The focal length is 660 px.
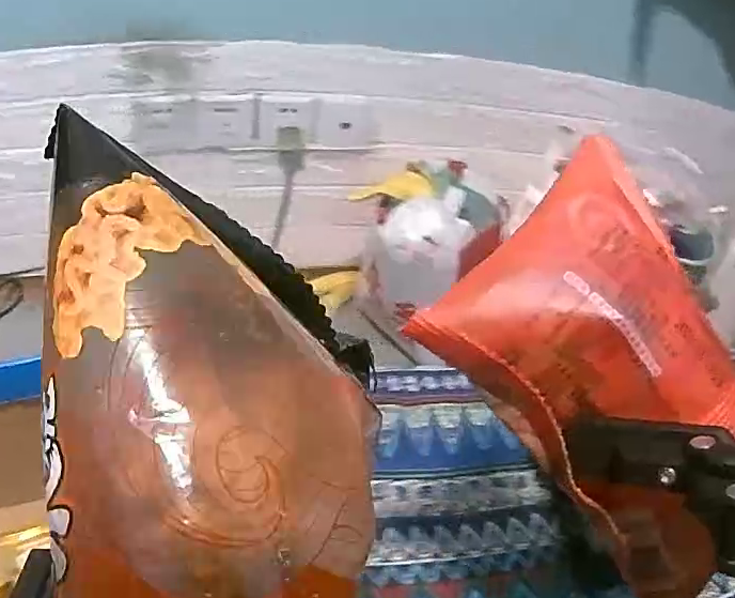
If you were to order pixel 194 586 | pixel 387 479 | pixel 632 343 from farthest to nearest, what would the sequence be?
pixel 387 479, pixel 632 343, pixel 194 586

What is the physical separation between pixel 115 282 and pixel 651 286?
0.473 feet

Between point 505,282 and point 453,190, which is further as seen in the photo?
point 453,190

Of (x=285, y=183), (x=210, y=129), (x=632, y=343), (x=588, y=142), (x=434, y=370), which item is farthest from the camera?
(x=285, y=183)

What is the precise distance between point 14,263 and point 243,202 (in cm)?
37.6

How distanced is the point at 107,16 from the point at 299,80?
272 mm

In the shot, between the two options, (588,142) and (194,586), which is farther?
(588,142)

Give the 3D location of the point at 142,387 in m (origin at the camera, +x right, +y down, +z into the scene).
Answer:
(-0.030, 0.012, 0.085)

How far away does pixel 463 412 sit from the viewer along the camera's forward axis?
0.446 meters

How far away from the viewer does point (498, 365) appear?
0.179 metres

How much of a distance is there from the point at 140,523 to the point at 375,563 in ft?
0.983

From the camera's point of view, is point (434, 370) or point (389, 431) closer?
point (389, 431)

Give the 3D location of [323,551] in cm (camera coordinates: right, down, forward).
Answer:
(-0.5, 3.5, 8.7)

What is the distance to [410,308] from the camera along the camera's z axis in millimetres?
912

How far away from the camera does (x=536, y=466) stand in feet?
1.446

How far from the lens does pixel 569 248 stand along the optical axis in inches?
7.05

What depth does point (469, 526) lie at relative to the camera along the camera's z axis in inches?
15.46

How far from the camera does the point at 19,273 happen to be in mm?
941

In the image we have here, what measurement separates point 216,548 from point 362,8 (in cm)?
86.6

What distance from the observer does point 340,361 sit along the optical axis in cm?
11.3

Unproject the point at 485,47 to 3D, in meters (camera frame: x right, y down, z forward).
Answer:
(0.191, -0.366, 0.912)

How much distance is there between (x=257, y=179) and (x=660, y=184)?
61.0 centimetres

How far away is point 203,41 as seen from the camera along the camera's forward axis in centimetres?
80.3
